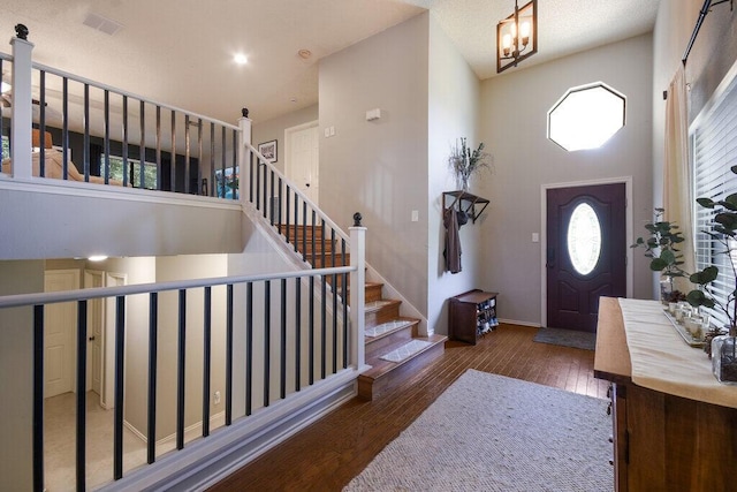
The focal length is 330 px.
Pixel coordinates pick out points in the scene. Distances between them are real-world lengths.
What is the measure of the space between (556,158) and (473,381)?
3363 mm

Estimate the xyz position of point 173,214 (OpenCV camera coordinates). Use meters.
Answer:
(-1.83, -0.29, 3.11)

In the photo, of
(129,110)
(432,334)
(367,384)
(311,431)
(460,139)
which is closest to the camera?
(311,431)

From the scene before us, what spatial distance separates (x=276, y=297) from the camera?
312 centimetres

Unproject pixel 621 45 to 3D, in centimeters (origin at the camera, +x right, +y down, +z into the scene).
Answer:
(315, -250, 413)

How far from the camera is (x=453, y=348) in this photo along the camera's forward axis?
3740 mm

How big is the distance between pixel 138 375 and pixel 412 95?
17.3 ft

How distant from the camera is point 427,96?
3656 mm

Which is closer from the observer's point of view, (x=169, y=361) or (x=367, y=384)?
(x=367, y=384)

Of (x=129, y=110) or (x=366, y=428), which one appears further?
(x=129, y=110)

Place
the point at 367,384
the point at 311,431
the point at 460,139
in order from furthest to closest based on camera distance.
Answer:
the point at 460,139 → the point at 367,384 → the point at 311,431

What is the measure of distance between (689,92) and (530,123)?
2531mm

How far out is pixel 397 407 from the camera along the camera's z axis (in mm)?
2418

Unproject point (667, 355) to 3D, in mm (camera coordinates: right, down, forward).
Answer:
(1059, 388, 1175)

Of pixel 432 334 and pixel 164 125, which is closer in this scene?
pixel 432 334

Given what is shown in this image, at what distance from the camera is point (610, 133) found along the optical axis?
14.0 ft

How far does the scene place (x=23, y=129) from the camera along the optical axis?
88.8 inches

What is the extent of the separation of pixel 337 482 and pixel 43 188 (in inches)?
109

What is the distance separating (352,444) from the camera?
197cm

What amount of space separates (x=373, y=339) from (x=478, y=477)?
1.44m

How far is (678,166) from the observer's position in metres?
2.17

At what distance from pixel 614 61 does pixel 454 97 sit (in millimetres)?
2043

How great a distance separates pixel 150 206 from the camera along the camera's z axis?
2941 mm
